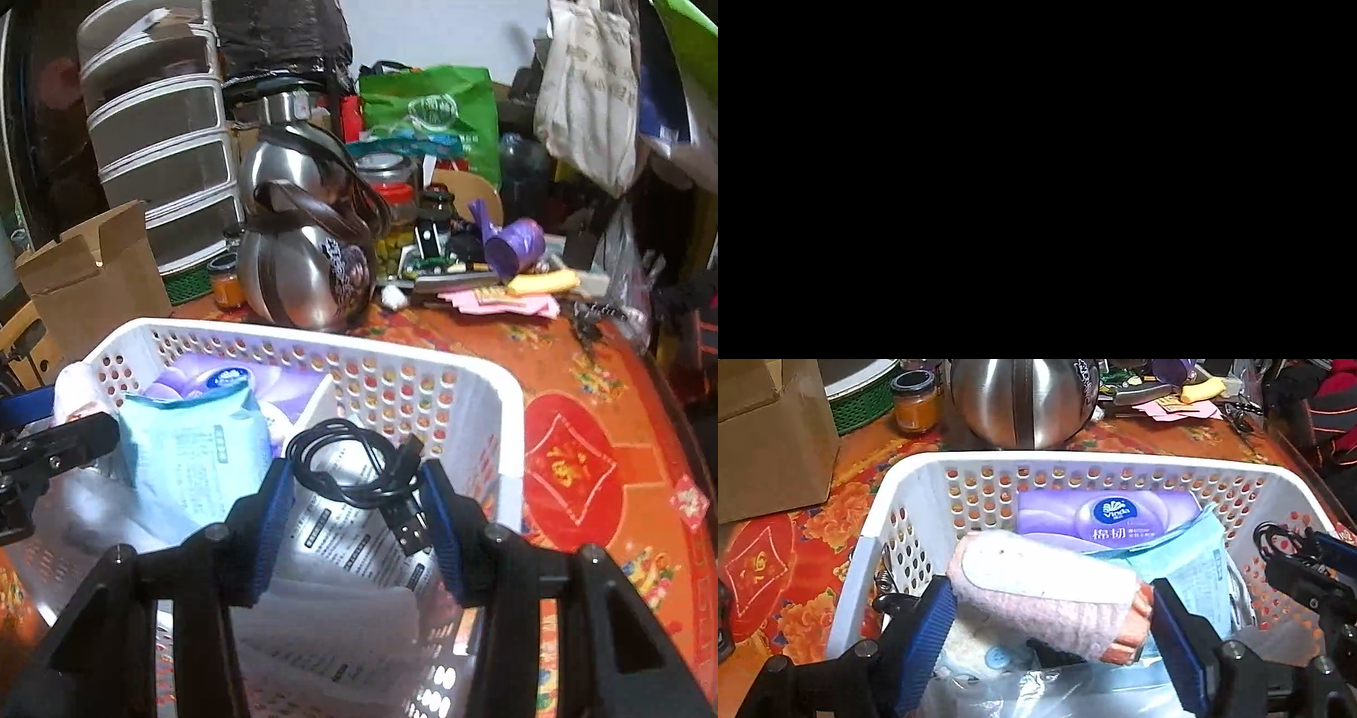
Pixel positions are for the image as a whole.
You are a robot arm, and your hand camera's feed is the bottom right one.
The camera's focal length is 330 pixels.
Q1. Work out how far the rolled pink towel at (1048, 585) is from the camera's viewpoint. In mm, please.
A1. 107 millimeters.

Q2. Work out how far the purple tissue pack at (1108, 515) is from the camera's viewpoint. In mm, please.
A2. 196 millimeters.

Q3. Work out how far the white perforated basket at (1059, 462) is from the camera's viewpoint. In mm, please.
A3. 211 millimeters.

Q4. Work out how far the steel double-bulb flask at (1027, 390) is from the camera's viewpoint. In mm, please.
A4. 302 millimeters.

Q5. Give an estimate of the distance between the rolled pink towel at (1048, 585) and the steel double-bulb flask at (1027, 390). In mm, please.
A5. 234 millimeters.

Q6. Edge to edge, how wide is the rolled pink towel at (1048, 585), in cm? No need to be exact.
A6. 3 centimeters.

